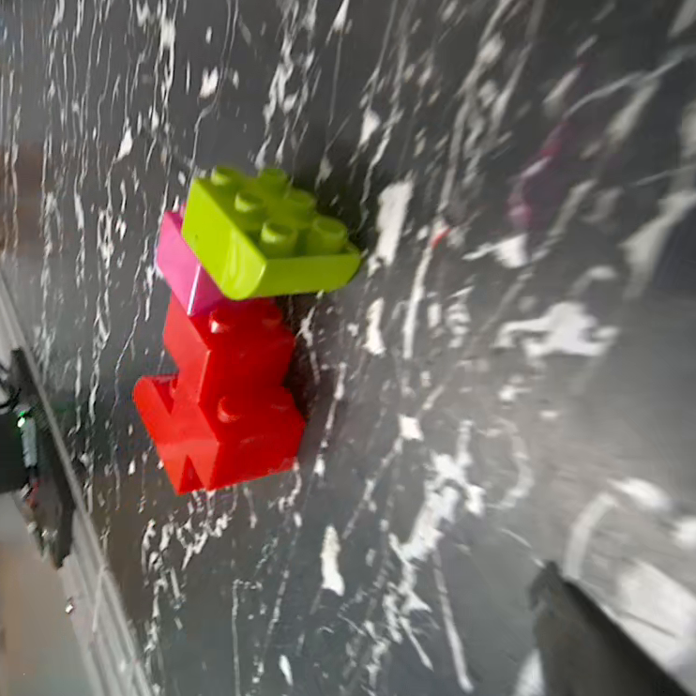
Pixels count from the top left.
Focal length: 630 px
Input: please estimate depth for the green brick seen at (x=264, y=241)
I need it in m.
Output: Maybe 0.162 m.
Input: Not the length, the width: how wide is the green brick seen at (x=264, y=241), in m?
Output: 0.045 m
